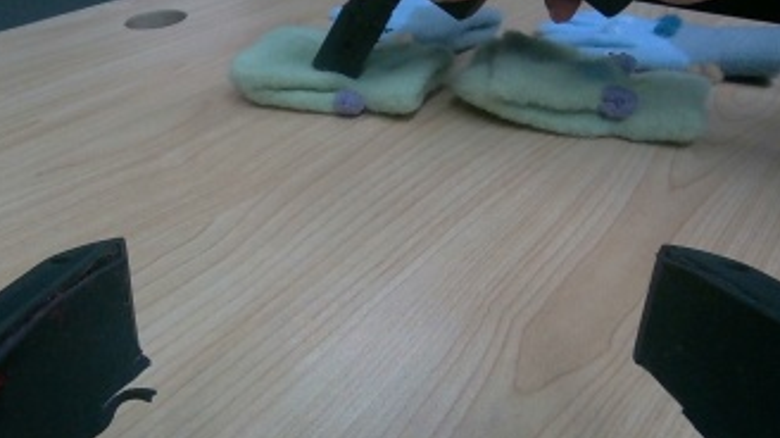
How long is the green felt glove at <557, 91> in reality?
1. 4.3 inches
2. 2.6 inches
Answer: 1
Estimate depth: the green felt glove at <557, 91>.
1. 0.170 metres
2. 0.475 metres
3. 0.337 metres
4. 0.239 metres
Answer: 4
